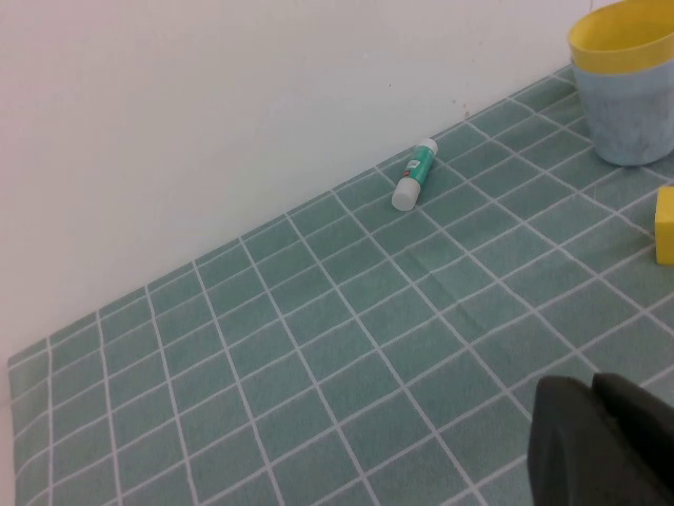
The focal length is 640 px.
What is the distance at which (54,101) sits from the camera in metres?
0.496

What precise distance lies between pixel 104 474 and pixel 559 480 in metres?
0.404

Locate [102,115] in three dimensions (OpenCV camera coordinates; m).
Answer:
(-0.188, -0.115, 0.514)

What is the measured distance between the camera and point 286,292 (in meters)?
0.520

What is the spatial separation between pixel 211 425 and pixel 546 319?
23.1 cm

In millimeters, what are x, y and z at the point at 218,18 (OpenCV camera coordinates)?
(-94, -190, 508)

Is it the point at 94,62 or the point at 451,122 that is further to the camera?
the point at 451,122

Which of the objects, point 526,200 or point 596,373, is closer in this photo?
point 596,373

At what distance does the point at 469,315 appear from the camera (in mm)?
431

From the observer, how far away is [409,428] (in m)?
0.378

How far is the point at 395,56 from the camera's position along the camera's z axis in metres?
0.578

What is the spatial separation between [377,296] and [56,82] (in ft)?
0.958

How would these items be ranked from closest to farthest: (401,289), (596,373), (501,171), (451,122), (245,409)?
1. (596,373)
2. (245,409)
3. (401,289)
4. (501,171)
5. (451,122)

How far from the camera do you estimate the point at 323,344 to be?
0.458m

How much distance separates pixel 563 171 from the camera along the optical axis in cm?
51.7

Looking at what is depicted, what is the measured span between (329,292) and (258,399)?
10.4 centimetres

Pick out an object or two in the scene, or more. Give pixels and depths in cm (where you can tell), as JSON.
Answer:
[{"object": "light blue cup", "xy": [633, 120], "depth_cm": 46.5}, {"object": "yellow cup", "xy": [621, 43]}]

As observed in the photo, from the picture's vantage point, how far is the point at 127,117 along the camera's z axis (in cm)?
52.1
